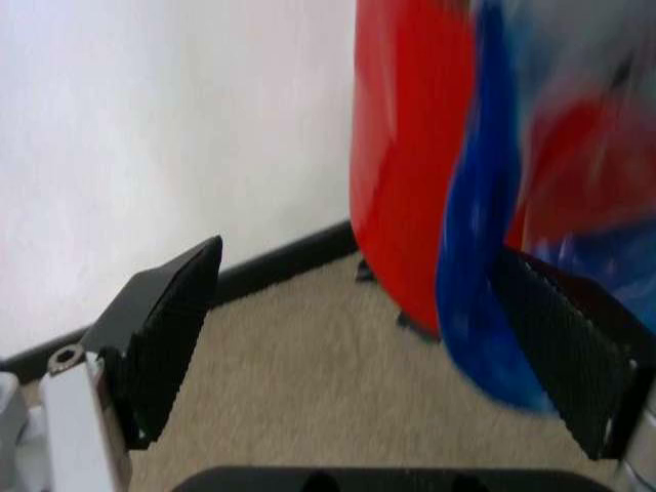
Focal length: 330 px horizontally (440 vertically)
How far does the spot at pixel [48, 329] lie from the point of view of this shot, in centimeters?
Looks like 51.9cm.
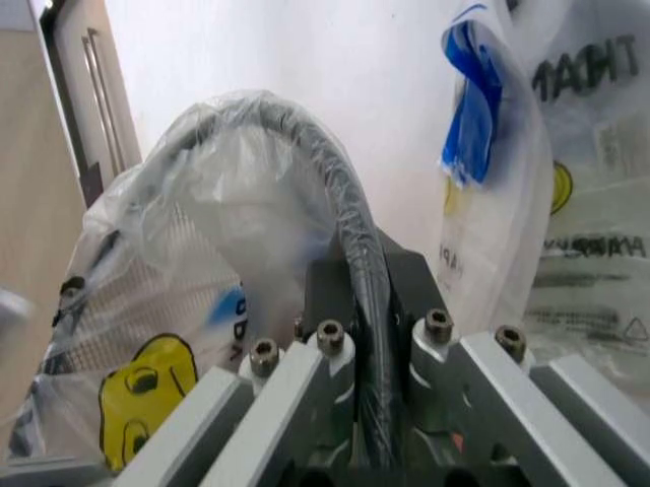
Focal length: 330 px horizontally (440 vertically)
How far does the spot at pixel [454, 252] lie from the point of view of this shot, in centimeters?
Looks like 39.5cm.
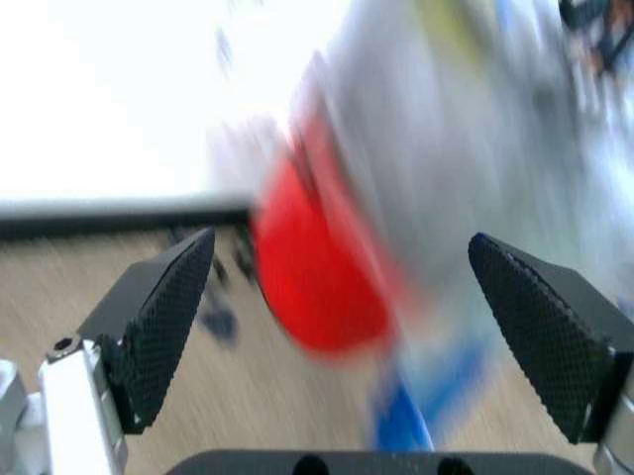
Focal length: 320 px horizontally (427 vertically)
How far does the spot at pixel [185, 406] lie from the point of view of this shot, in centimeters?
Looks like 38.2cm.
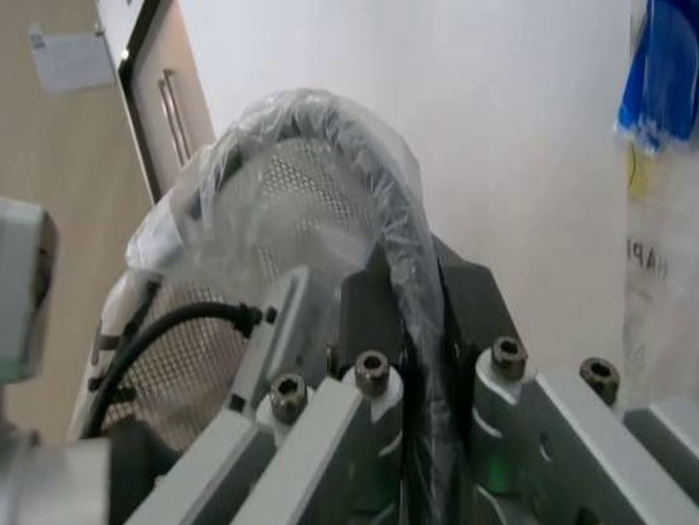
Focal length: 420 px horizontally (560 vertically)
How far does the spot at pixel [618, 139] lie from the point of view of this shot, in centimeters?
Looks like 38.2cm.
